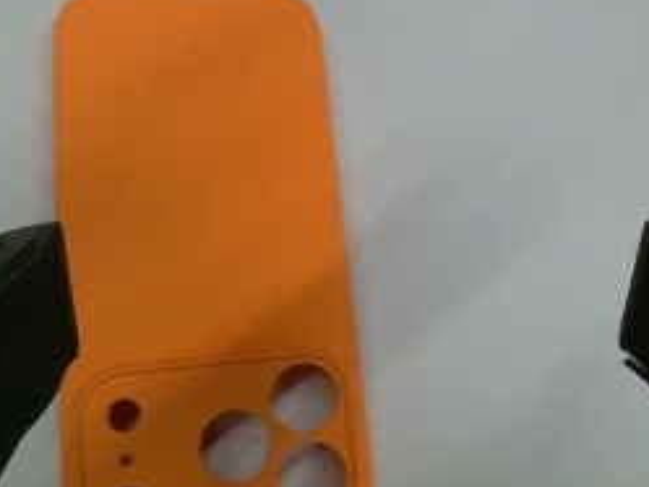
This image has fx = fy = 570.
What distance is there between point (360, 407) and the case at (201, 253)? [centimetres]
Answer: 5.6 cm.
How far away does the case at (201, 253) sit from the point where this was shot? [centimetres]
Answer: 14.4 cm.
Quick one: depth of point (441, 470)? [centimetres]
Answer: 15.5 cm.
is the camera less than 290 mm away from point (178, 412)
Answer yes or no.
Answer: Yes.
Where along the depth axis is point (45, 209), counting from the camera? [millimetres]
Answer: 151 mm.
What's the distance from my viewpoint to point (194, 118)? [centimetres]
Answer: 15.1 cm.
